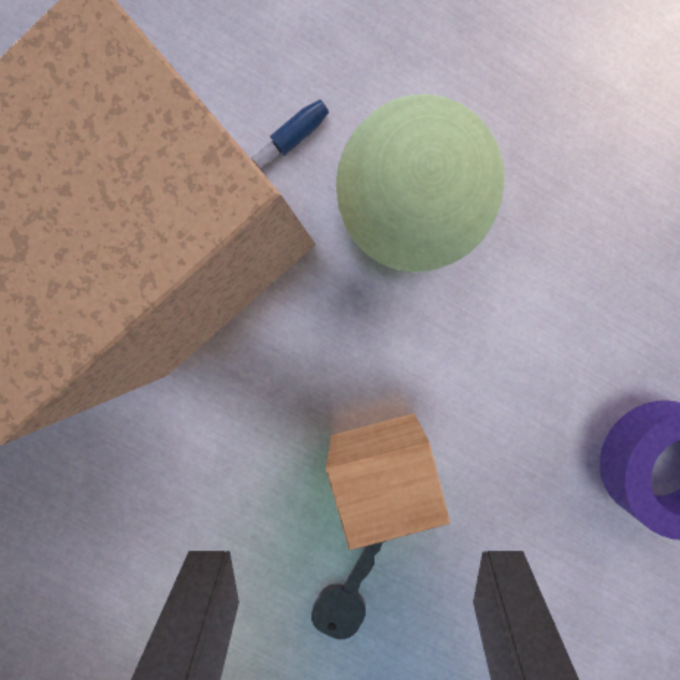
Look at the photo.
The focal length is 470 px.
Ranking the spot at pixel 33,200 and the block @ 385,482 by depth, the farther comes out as the block @ 385,482.
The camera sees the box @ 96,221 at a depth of 98 millimeters.
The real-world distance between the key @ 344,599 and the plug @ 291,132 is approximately 190 millimeters.
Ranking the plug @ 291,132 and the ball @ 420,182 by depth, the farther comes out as the plug.
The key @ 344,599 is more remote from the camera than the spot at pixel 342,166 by 49 millimeters.
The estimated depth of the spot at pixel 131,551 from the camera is 202 millimeters.
